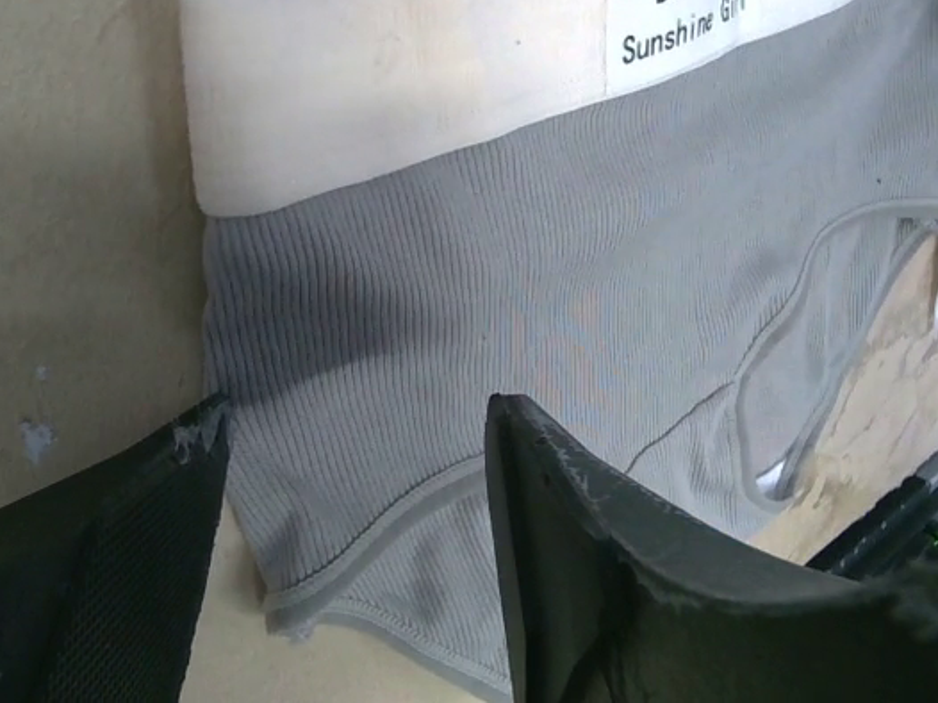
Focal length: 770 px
**Find the left/right offset of the grey cloth near column 573, row 257 relative to the tips of the gripper.**
Right: 5.0 centimetres

**If the hand keeps moving straight where it points, how far until the fingertips are level with the grey cloth near column 573, row 257?**
Around 5.7 centimetres

**How far in front of the end effector tip, along its axis, is the waistband near column 411, row 81?**
Around 5.1 centimetres

**aim check on the waistband near column 411, row 81, tolerance 2 centimetres
(Y/N)**
N

